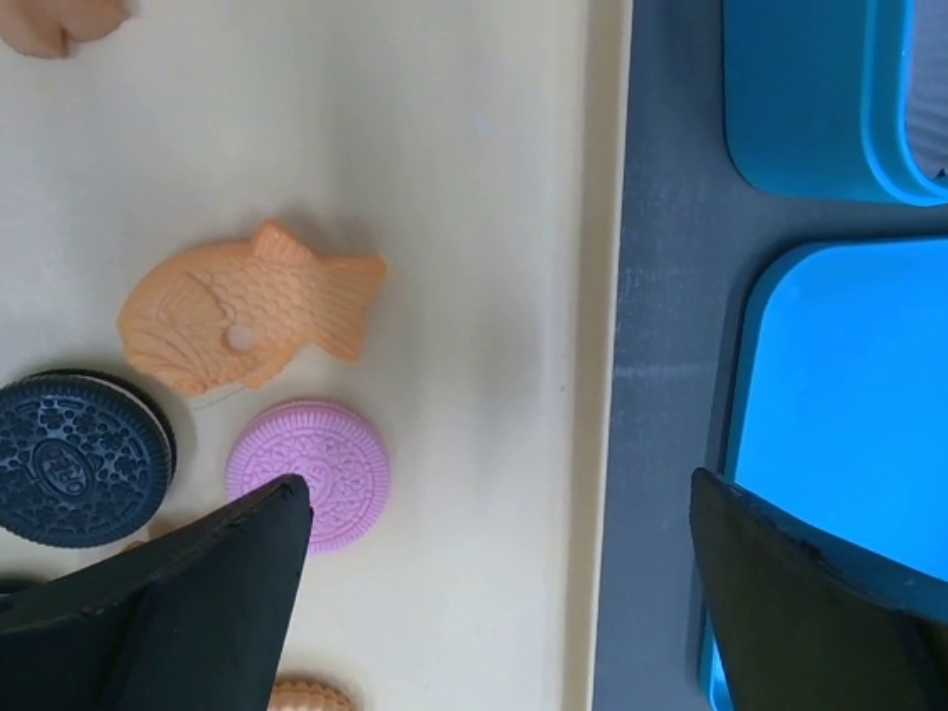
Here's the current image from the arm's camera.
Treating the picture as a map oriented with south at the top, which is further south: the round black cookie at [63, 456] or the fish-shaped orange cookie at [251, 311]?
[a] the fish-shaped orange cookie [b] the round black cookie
a
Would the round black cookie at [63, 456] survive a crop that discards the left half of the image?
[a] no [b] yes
a
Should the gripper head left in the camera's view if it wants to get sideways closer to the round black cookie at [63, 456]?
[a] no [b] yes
b
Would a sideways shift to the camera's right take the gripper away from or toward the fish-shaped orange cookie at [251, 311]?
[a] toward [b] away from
b
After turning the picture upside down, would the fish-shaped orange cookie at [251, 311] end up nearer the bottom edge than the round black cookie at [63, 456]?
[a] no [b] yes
b
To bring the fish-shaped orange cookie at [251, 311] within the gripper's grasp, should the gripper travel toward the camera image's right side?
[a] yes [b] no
b
